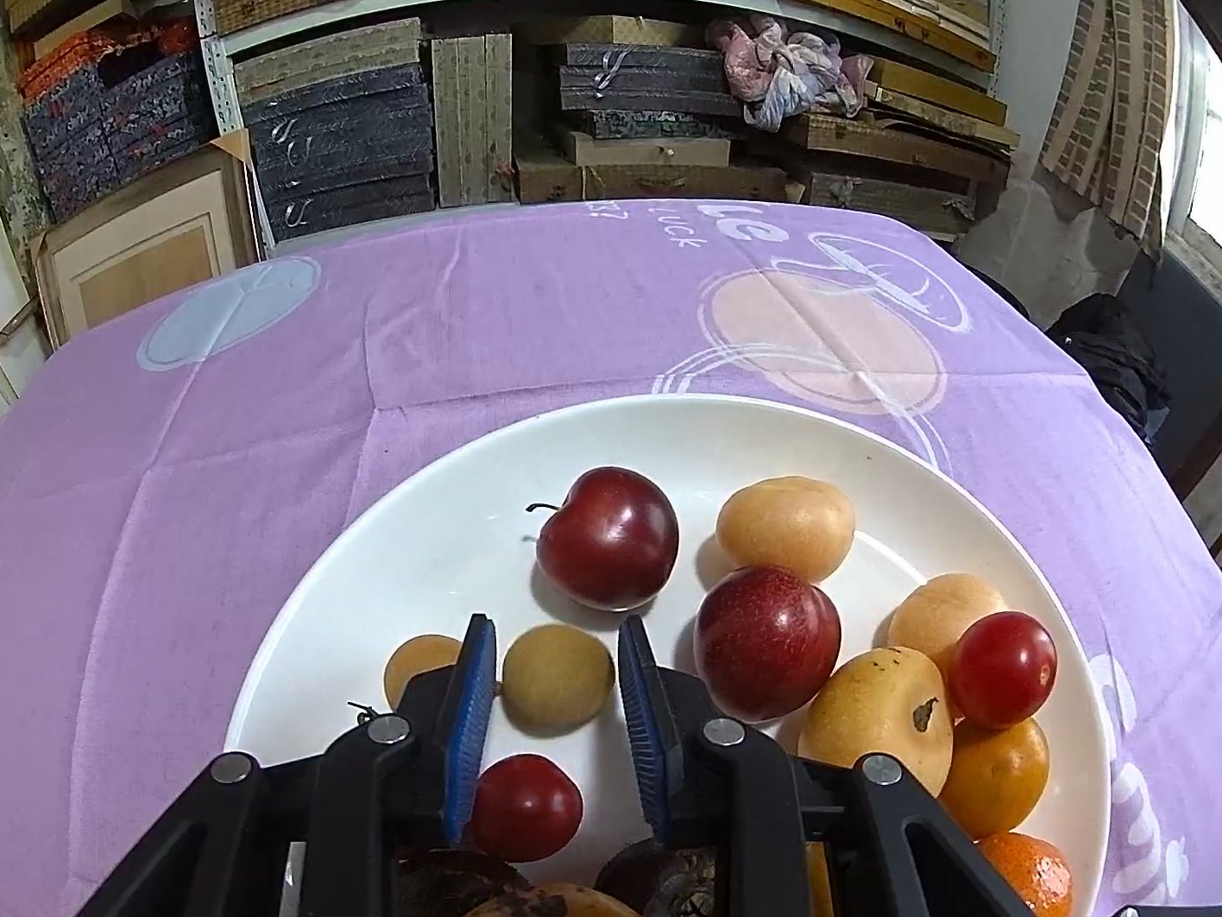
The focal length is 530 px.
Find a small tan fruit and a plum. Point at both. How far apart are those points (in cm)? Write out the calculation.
Small tan fruit: at (557, 675), depth ≈ 12.4 cm
Plum: at (608, 535), depth ≈ 13.9 cm
Offset in the image plane ≈ 3.6 cm
Depth offset = 13.9 - 12.4 = 1.5 cm
Distance = √(offset in the image plane² + depth offset²) = √(3.6² + 1.5²) = 3.9 cm
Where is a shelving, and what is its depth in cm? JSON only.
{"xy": [555, 63], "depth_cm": 84.2}
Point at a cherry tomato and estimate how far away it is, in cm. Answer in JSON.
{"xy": [526, 806], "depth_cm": 10.3}
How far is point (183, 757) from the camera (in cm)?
13.3
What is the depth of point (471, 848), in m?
0.102
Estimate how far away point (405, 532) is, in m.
0.154
